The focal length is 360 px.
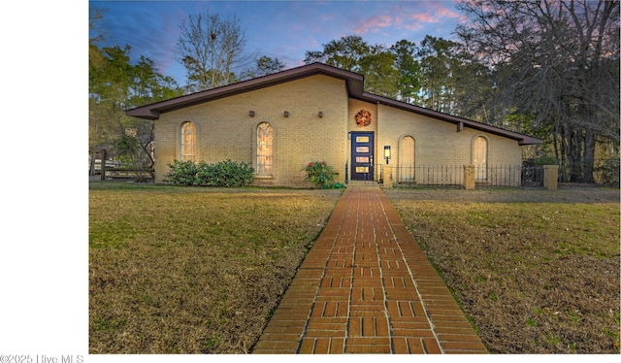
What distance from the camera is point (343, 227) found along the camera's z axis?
545cm

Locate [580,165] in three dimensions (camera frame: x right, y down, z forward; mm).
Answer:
(12923, -766, 17062)

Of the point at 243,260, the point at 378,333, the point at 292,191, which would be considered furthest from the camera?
the point at 292,191

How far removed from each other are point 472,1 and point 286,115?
10918 millimetres

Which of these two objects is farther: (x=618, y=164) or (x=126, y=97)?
(x=126, y=97)

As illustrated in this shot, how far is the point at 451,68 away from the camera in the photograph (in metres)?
26.2

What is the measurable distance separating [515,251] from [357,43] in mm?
26003

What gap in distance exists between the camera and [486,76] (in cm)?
1905

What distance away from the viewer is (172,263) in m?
3.56

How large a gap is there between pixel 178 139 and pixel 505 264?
13.7m

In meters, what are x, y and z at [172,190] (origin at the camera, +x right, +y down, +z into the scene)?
(-4.61, 0.31, 11.91)

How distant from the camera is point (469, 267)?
3.44 meters

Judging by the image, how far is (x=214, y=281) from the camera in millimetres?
3004

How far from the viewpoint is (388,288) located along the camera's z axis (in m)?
2.82

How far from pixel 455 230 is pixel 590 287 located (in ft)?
7.72

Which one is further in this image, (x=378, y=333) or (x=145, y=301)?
(x=145, y=301)

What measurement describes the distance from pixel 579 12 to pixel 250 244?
18710 mm

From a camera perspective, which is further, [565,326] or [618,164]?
[618,164]

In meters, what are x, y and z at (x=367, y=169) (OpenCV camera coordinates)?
(2.60, -0.56, 16.34)

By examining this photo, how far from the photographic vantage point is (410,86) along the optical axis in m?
29.2

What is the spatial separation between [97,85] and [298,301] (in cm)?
2816

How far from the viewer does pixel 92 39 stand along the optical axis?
1680 cm

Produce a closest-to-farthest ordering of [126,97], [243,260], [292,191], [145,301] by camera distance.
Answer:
[145,301] < [243,260] < [292,191] < [126,97]
